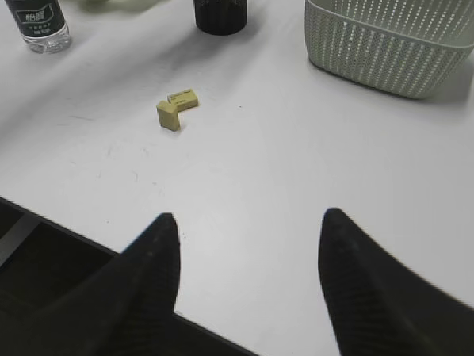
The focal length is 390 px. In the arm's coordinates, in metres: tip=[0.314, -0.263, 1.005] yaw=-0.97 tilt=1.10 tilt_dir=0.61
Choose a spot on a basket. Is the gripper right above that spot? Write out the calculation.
Basket: at (395, 39)
Going straight down, the gripper lands: below the image
Error right in the image ≈ 0.160 m
Error up in the image ≈ 0.312 m
Image right, in the arm's axes = (cos(yaw), sin(yaw)) = (cos(-0.97), sin(-0.97)) = (0.565, -0.825)
Image up, in the arm's axes = (-sin(yaw), cos(yaw)) = (0.825, 0.565)
Move = error right × image right + error up × image up = 0.160 × (0.565, -0.825) + 0.312 × (0.825, 0.565) = (0.348, 0.044) m
Goal = tip + move = (0.314, -0.263) + (0.348, 0.044) = (0.662, -0.219) m
Length of the move = √(0.348² + 0.044²) = 0.351 m
Lined up (within 0.02 m)? 0.351 ≥ 0.02, so no
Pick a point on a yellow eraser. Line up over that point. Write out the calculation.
Yellow eraser: at (168, 112)
Going straight down, the gripper lands: below the image
Error right in the image ≈ -0.090 m
Error up in the image ≈ 0.254 m
Image right, in the arm's axes = (cos(yaw), sin(yaw)) = (cos(-0.97), sin(-0.97)) = (0.565, -0.825)
Image up, in the arm's axes = (-sin(yaw), cos(yaw)) = (0.825, 0.565)
Move = error right × image right + error up × image up = -0.090 × (0.565, -0.825) + 0.254 × (0.825, 0.565) = (0.159, 0.218) m
Goal = tip + move = (0.314, -0.263) + (0.159, 0.218) = (0.473, -0.045) m
Length of the move = √(0.159² + 0.218²) = 0.270 m
Lined up to begin with (within 0.02 m)? 0.270 ≥ 0.02, so no
